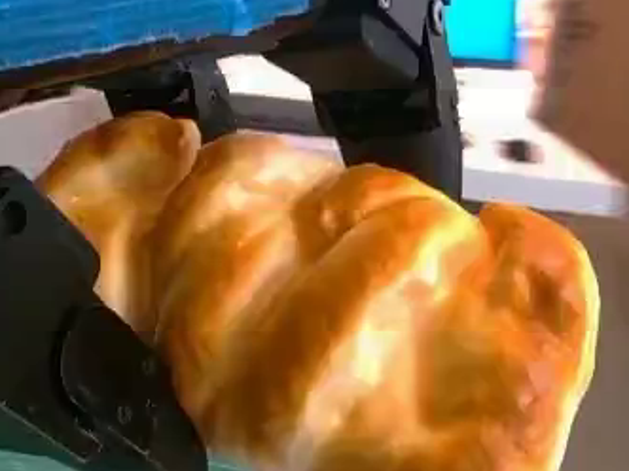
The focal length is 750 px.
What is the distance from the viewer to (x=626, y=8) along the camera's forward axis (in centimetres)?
307.8

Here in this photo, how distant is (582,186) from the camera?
1.068m

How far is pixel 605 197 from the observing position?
3.501 ft

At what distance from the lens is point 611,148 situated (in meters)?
3.256

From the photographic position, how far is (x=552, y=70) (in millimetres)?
3407

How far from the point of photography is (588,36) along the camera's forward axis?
10.637 ft

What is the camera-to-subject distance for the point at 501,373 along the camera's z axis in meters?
0.107
